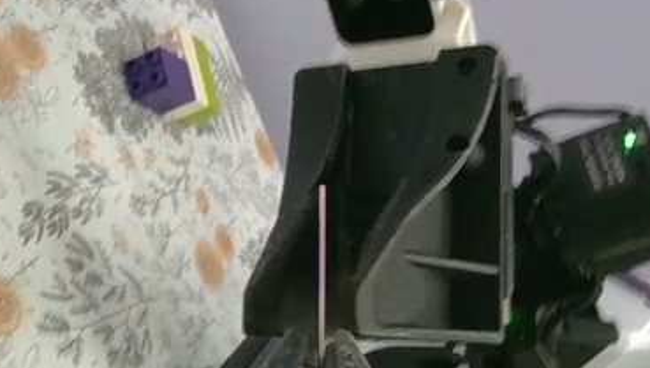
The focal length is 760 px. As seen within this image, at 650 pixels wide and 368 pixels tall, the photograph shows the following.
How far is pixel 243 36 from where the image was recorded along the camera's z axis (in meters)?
0.792

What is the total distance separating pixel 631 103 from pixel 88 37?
0.493 m

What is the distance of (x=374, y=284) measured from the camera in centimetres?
20.1

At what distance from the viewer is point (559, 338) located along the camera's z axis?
1.208ft

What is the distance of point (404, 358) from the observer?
489mm

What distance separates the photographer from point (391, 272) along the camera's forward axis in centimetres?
20.9

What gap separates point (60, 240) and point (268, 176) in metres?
0.340

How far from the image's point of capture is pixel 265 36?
78.8 centimetres

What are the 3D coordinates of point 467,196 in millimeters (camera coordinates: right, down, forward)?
(47, 4, 250)

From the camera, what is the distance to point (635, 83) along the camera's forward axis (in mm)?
719

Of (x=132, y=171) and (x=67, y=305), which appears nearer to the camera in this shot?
(x=67, y=305)

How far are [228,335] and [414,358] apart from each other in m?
0.149

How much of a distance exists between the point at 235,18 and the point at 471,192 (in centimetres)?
58.2

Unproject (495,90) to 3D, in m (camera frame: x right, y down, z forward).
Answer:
(0.058, -0.031, 0.260)

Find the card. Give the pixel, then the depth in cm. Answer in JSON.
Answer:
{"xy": [323, 261], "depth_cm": 21.2}

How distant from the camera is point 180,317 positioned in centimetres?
50.6

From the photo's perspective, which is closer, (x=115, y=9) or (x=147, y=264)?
(x=147, y=264)

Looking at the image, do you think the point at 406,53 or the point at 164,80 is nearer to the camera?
the point at 406,53
